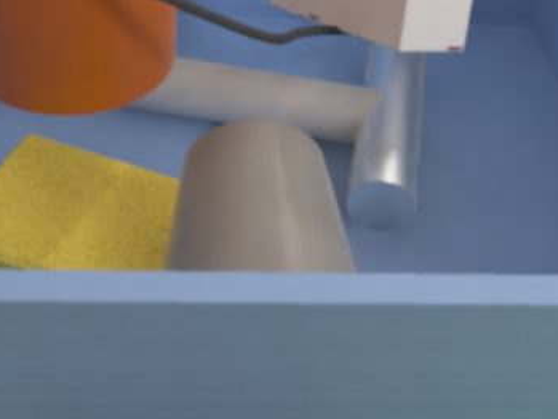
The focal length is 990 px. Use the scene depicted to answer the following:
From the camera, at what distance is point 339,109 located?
0.414m

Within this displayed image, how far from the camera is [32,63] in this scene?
0.323 m

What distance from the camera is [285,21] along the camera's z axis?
1.637 feet

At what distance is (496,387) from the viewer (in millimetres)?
235

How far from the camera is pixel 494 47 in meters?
0.499

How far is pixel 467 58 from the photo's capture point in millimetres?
489
